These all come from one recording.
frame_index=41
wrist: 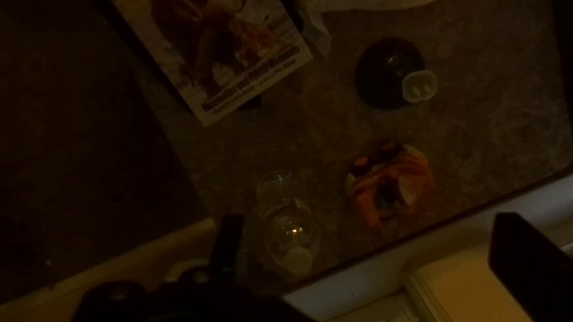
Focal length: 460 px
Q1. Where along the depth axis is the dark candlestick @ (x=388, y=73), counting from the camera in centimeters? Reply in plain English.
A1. I'd say 58.7 cm.

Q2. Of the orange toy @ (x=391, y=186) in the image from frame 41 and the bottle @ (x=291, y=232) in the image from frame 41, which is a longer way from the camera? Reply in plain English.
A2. That's the orange toy.

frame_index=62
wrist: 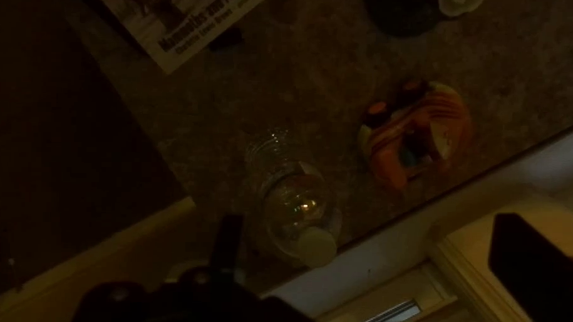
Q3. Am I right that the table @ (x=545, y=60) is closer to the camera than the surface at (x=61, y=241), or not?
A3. yes

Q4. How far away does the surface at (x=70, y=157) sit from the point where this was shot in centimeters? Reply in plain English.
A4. Roughly 99.9 cm.

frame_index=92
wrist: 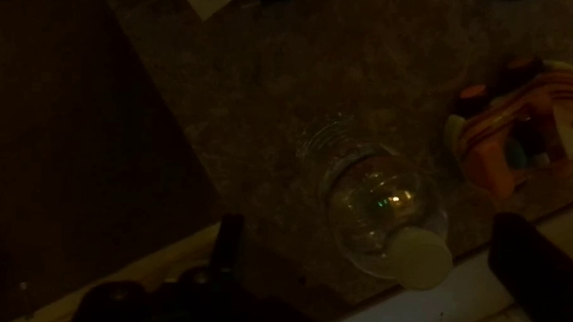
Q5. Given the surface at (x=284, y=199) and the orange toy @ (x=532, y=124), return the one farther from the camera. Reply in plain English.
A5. Probably the surface at (x=284, y=199).

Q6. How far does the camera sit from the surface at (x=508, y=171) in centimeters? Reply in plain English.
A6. Roughly 35.2 cm from the viewpoint.

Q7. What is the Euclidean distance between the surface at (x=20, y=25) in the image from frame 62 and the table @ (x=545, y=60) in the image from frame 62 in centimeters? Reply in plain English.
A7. 89.3 cm or so.

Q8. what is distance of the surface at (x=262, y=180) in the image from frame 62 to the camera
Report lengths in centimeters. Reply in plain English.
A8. Close to 39.2 cm.

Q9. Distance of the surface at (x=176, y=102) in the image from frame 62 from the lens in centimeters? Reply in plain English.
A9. The depth is 45.4 cm.

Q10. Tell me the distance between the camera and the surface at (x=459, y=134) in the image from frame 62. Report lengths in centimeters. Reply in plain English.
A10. I'd say 47.4 cm.

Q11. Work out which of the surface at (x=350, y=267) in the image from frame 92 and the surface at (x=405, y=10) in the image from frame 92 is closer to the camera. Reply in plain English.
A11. The surface at (x=405, y=10) in the image from frame 92 is nearer the lens.

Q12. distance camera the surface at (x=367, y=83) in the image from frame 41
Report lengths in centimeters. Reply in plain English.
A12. It's roughly 59.8 cm from the lens.

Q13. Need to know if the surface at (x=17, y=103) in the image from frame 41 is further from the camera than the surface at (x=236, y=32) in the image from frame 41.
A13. yes

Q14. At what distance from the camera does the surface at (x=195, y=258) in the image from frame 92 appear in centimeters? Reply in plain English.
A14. I'd estimate 90.7 cm.

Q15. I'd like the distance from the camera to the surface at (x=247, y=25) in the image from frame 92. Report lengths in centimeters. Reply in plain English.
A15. Maybe 34.4 cm.

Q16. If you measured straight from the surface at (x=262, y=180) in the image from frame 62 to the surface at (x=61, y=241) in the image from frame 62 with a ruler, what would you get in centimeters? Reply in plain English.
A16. About 86.9 cm, straight-line.

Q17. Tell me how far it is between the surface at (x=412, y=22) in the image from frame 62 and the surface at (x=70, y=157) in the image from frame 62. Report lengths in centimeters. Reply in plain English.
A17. Best guess: 81.1 cm.

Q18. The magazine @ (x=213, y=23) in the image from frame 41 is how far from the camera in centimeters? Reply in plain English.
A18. I'd estimate 50.2 cm.

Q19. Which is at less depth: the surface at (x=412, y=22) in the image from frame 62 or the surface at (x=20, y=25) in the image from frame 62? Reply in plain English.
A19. The surface at (x=412, y=22) in the image from frame 62 is closer.

